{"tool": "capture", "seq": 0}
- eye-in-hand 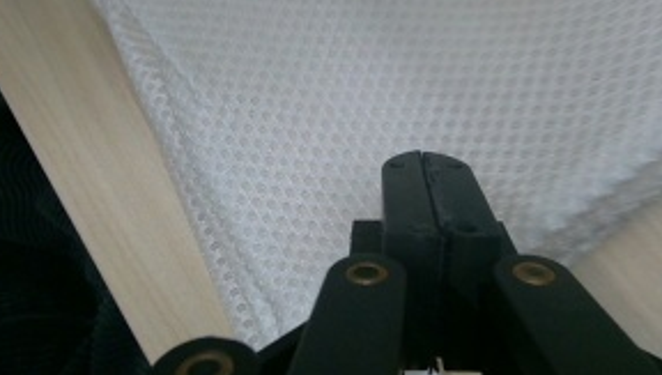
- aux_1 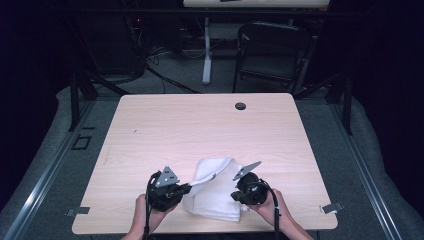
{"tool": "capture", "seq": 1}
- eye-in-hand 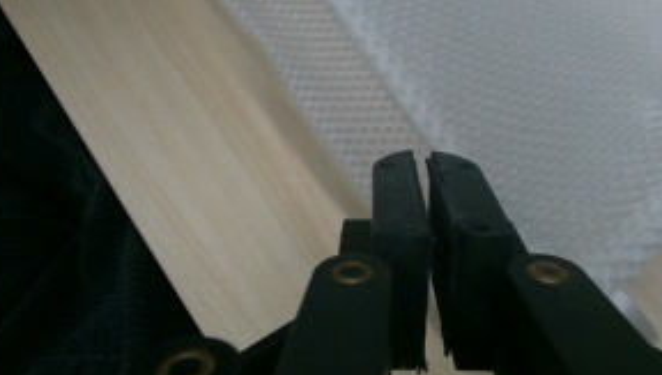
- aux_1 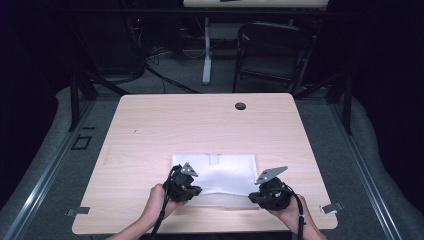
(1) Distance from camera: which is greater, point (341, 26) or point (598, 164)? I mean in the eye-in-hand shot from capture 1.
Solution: Point (341, 26)
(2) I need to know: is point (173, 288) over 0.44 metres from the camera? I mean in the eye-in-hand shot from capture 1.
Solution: No
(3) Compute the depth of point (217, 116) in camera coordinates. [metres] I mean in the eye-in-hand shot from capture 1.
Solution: 0.187 metres
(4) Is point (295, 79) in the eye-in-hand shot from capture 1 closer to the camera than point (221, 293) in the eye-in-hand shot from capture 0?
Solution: No
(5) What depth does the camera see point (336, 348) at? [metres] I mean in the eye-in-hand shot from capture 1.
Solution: 0.057 metres
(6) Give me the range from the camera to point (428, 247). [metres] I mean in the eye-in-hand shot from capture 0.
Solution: 0.077 metres
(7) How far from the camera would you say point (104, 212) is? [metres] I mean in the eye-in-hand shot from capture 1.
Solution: 0.212 metres
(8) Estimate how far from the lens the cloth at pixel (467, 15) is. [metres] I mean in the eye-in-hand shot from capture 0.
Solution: 0.150 metres
